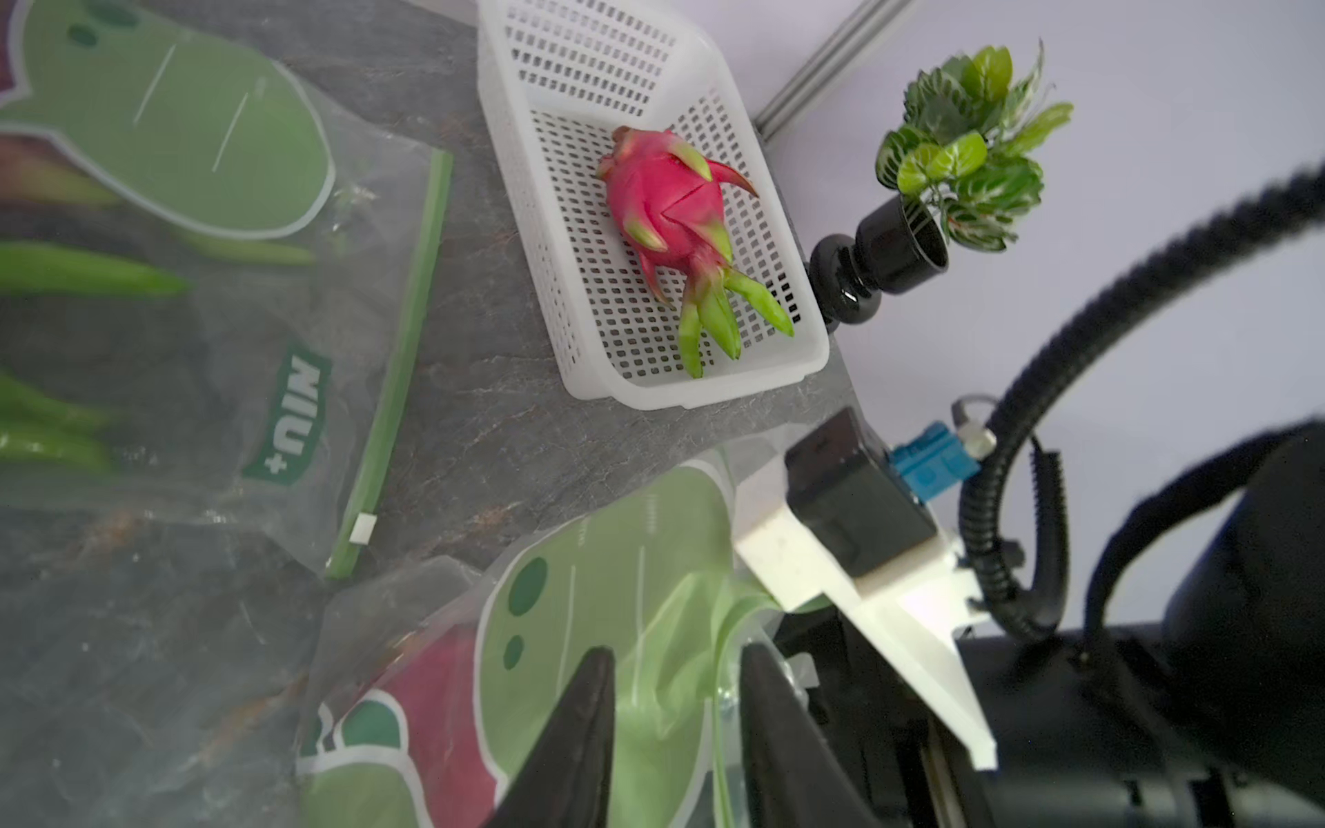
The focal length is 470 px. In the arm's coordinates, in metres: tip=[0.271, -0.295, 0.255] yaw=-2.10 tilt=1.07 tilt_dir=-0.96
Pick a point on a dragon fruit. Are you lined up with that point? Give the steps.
Dragon fruit: pixel (664, 194)
Going straight down, the gripper lands at: (415, 656)
Offset right in the picture ≈ 0.100 m
Offset up in the picture ≈ 0.324 m
Picture right, in the arm's axes = (cos(yaw), sin(yaw)) = (cos(-2.10), sin(-2.10)) = (-0.505, -0.863)
Picture up, in the arm's axes = (-sin(yaw), cos(yaw)) = (0.863, -0.505)
Move = offset right · picture right + offset up · picture up = 0.100 · (-0.505, -0.863) + 0.324 · (0.863, -0.505) = (0.229, -0.250) m
Goal = tip + move = (0.271, -0.295) + (0.229, -0.250) = (0.500, -0.545) m
Length of the move = √(0.229² + (-0.250)²) = 0.339 m
Lined up (within 0.02 m)? 0.339 ≥ 0.02, so no
